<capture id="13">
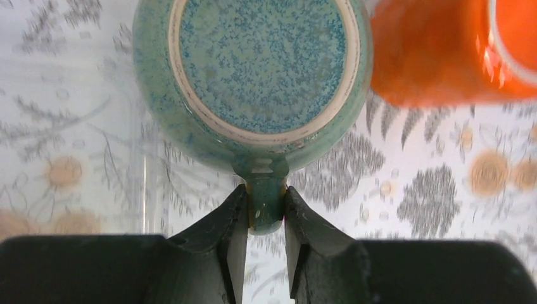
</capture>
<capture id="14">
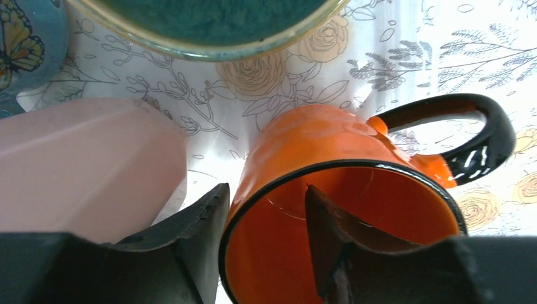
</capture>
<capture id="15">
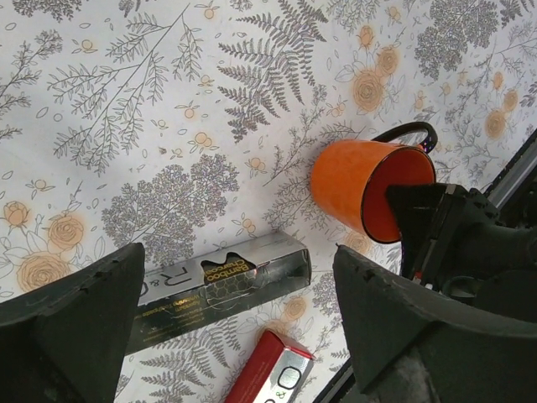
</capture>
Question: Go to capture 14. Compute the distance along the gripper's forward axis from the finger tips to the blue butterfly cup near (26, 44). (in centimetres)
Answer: About 3.0 centimeters.

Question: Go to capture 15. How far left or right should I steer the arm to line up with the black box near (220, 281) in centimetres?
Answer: Left by 1.6 centimeters.

